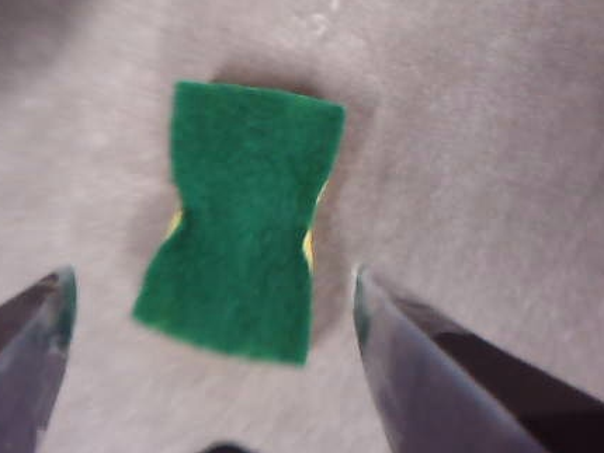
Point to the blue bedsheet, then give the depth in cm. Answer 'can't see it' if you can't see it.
can't see it
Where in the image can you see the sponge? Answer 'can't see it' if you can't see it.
(243, 219)
